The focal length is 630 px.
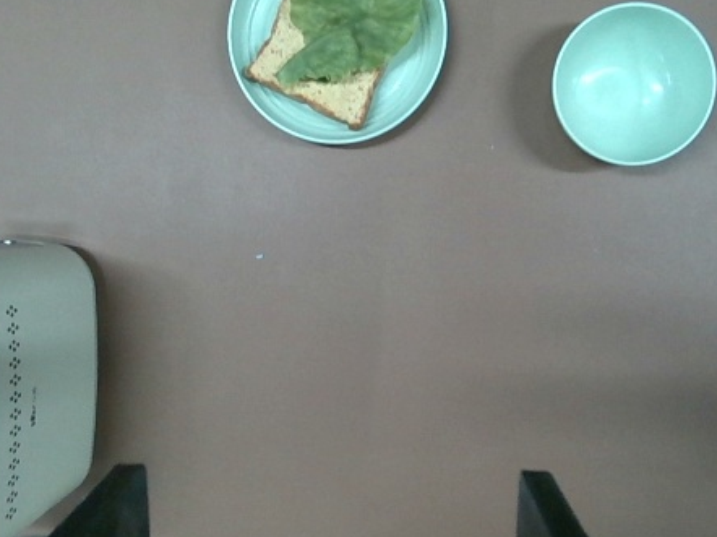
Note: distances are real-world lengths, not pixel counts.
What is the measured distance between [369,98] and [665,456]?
43.4cm

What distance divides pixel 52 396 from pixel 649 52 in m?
0.594

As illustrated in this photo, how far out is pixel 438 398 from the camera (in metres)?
0.599

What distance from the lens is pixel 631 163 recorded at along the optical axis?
527 millimetres

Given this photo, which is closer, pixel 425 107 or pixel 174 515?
pixel 425 107

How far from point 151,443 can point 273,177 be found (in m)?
0.290

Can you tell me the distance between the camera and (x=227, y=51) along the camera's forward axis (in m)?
0.598

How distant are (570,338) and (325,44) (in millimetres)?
349

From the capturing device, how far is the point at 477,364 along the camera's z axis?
1.948ft

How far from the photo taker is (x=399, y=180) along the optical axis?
59.1 centimetres

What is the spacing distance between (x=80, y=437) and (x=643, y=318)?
0.534m

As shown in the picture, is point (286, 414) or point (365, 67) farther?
point (286, 414)

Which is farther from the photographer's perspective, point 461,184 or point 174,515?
point 174,515

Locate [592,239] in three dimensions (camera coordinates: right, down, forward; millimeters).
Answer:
(218, -27, 578)

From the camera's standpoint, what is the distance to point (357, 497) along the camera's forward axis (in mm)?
612

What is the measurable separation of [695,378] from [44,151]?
66.0 cm

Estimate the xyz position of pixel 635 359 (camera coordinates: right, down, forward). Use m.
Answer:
(0.259, 0.085, 0.581)

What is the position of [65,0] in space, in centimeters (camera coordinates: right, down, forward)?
(-28.3, -25.9, 60.9)

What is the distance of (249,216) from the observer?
1.986ft

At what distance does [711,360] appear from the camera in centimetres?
57.5

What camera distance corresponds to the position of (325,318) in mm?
604
